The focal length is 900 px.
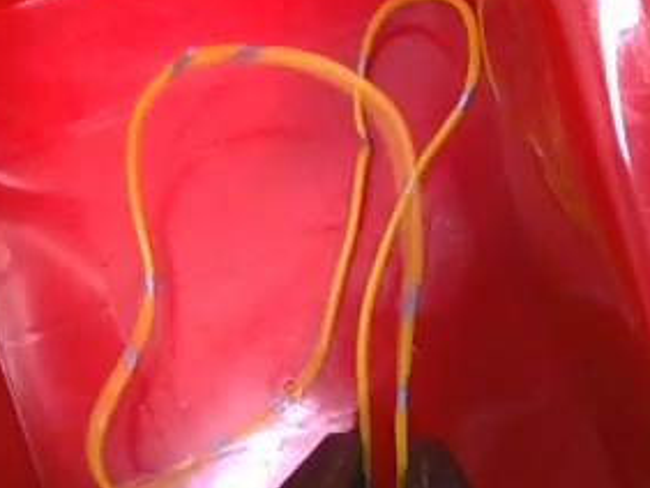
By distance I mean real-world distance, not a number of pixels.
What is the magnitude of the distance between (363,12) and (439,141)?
0.024 m

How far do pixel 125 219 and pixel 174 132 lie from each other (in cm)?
1.7

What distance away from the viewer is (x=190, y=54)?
0.521 feet

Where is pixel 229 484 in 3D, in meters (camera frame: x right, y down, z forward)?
(-0.017, 0.042, 0.156)

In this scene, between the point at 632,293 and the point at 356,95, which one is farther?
the point at 356,95

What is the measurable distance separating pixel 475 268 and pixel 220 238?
44mm

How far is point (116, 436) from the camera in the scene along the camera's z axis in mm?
160

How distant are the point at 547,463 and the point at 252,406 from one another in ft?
0.168

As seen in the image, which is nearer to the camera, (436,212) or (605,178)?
(605,178)

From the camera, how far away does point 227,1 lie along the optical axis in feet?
0.516

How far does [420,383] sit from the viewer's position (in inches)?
5.92

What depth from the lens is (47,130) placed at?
0.164 meters

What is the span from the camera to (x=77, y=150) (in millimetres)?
163

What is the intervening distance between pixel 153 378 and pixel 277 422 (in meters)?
0.023

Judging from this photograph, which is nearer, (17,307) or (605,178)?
(605,178)

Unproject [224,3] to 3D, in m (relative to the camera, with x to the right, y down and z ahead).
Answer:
(-0.016, -0.039, 0.157)

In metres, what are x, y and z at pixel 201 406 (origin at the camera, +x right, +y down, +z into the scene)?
(-0.021, 0.028, 0.158)

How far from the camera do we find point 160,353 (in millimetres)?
159

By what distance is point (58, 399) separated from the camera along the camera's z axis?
6.38 inches

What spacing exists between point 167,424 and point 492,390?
0.057 m

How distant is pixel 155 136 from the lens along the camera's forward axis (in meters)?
0.160
